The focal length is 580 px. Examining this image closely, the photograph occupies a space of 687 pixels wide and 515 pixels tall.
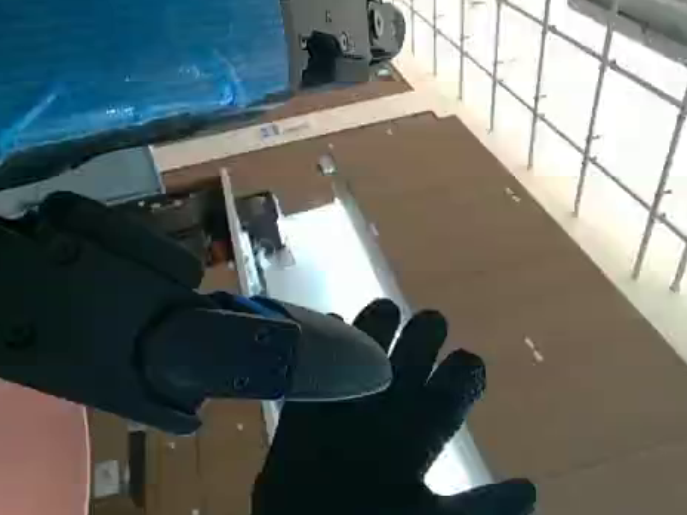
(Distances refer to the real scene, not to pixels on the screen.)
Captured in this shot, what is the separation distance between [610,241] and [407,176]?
1.17 m

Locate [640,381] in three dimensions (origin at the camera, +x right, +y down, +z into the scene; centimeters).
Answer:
(120.5, 50.0, 246.1)

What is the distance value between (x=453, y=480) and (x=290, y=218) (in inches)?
70.09

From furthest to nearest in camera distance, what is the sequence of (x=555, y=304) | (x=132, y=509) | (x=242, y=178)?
1. (x=242, y=178)
2. (x=555, y=304)
3. (x=132, y=509)

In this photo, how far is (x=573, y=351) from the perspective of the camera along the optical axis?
257.2 centimetres

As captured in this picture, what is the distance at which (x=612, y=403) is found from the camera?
239.0cm

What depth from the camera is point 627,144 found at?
3253 mm

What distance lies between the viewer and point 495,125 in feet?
13.87

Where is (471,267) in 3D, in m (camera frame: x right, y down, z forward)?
(0.632, 0.044, 2.944)

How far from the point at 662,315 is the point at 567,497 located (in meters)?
1.18

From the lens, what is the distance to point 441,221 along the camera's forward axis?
10.501 ft

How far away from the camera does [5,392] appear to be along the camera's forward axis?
0.30m

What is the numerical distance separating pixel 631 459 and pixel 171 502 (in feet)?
5.58

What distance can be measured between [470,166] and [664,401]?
1688 millimetres

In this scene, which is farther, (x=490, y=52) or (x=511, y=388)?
(x=490, y=52)

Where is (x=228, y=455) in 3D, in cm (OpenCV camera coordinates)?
(-45.1, 77.1, 228.2)

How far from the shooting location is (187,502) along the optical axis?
2.14 metres

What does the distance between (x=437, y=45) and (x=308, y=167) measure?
1.78m

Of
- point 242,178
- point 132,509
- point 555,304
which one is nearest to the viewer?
point 132,509

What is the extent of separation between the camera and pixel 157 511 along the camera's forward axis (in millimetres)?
2113

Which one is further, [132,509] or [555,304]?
[555,304]

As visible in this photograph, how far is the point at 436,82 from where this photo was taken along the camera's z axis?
4587mm

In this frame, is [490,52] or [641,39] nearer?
[641,39]
